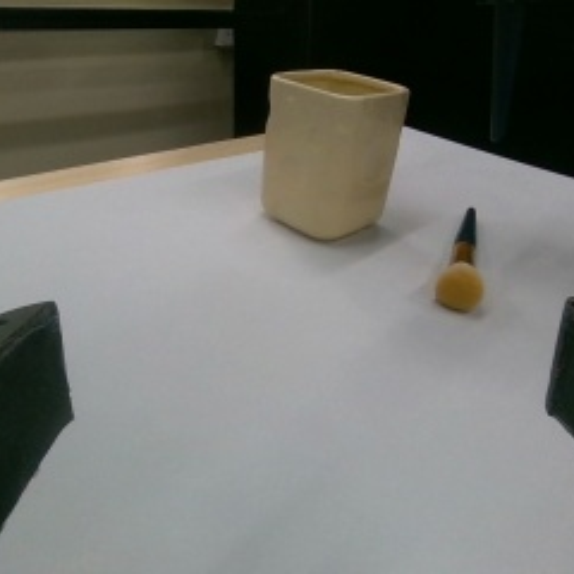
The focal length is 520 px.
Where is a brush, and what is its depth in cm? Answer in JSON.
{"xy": [458, 285], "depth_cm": 31.9}
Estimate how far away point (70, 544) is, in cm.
18.0
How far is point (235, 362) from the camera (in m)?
0.270
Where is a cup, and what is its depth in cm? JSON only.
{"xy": [338, 111], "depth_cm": 33.8}
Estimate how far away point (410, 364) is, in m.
0.279
